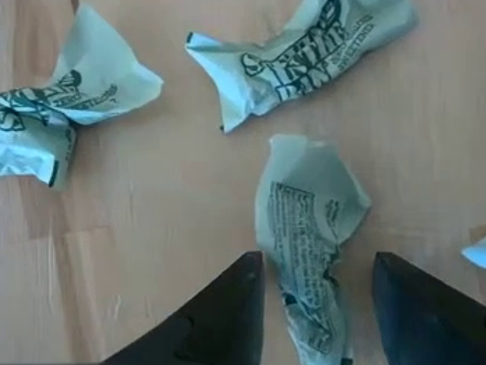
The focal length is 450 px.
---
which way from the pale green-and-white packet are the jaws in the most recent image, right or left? Right.
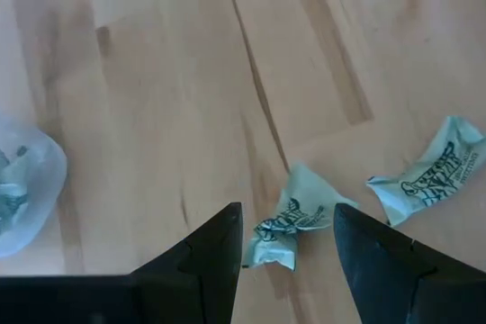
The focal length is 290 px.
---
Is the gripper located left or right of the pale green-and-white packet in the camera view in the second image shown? Left.
